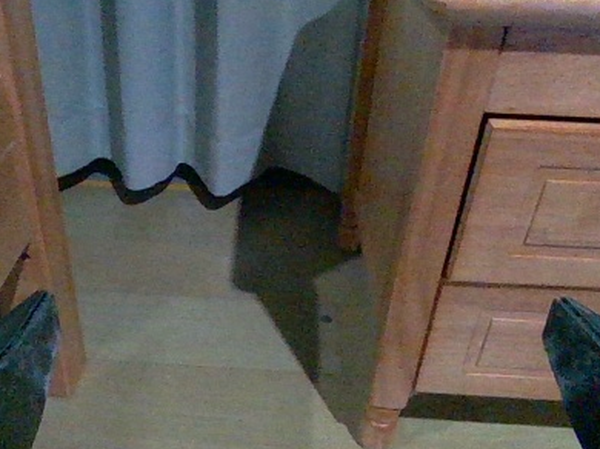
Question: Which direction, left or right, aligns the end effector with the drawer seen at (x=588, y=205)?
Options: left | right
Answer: right

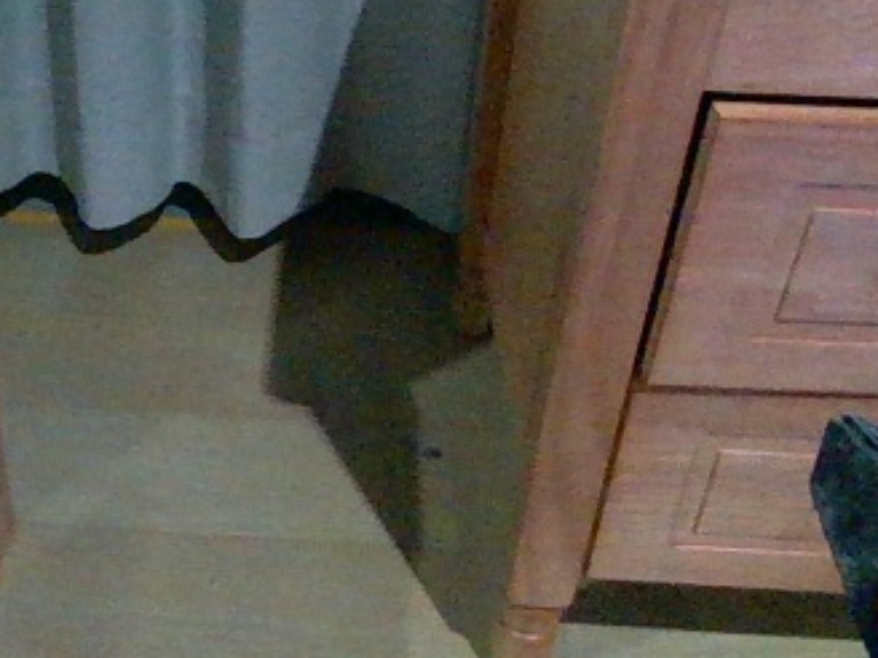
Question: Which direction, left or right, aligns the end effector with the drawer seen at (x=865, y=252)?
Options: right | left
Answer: right

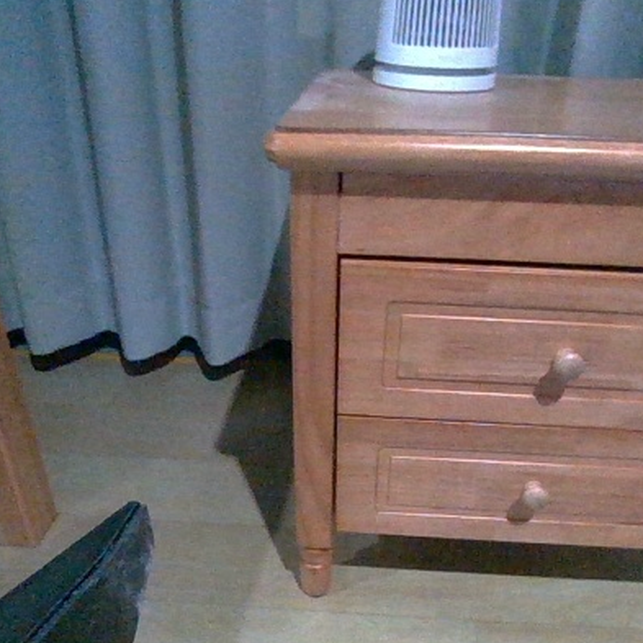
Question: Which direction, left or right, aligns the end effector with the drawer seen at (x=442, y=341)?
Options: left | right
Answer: right

